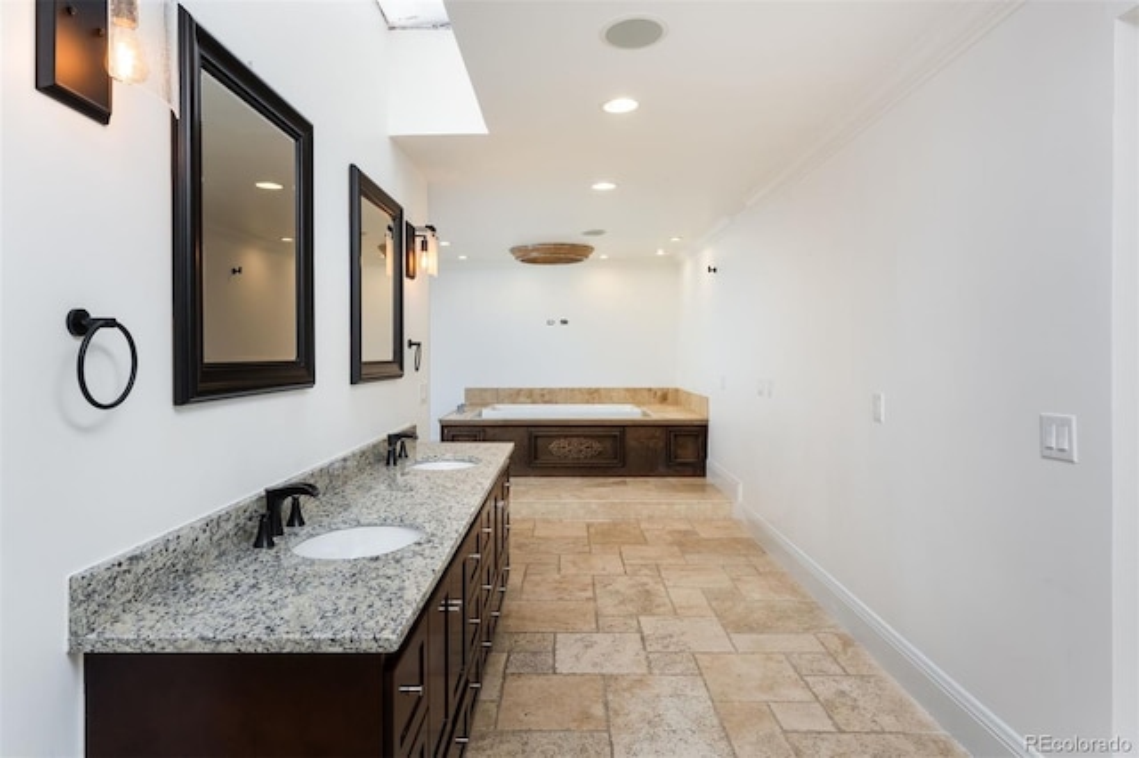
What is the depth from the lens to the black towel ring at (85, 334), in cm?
102.1
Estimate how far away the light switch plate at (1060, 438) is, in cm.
154.9
